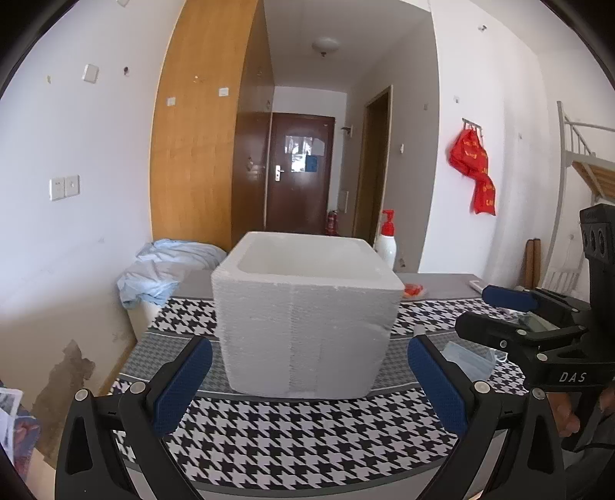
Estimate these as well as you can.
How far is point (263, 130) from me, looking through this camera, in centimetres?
About 263.4 cm.
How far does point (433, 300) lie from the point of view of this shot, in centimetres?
About 52.8 cm.
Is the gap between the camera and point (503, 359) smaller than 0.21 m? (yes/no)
No.
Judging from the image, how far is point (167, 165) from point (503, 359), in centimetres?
About 176.2 cm.
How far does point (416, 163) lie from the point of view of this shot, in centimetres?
About 150.7 cm.
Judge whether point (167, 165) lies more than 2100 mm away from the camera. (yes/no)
No.
